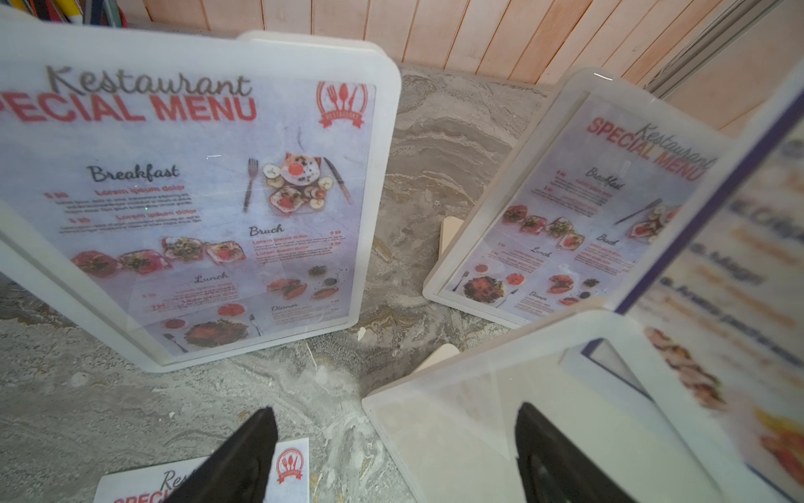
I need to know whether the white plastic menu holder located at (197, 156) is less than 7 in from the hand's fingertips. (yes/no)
yes

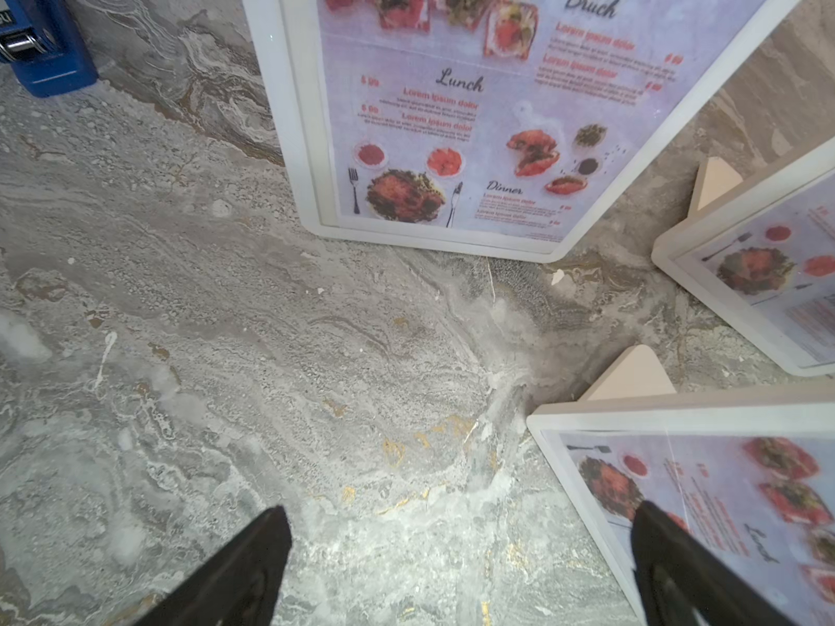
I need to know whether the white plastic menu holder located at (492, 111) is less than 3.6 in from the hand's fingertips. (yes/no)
no

